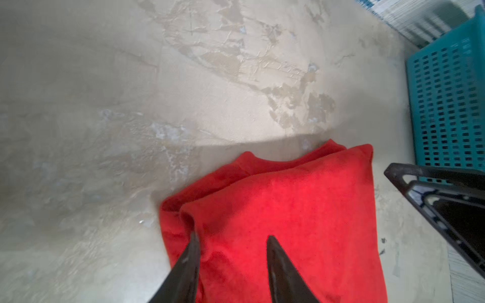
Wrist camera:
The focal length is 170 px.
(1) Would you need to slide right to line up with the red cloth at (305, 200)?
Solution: yes
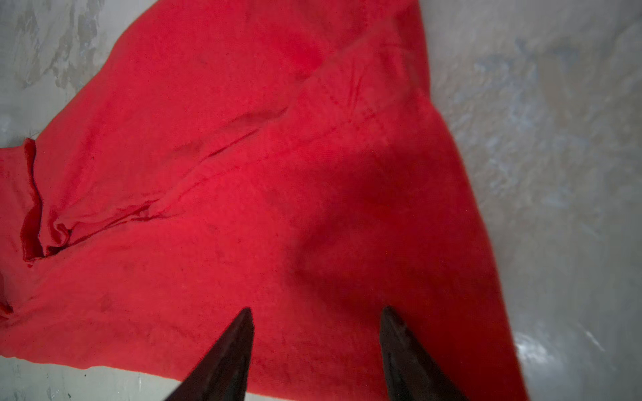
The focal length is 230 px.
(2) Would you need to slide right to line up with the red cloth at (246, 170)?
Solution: no
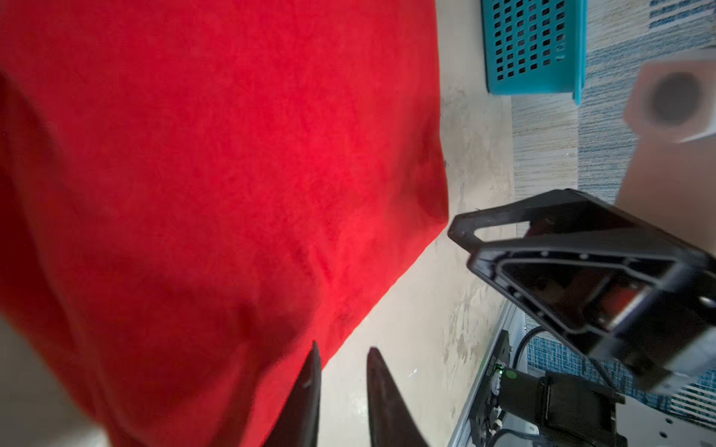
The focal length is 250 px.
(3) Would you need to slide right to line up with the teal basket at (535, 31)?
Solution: yes
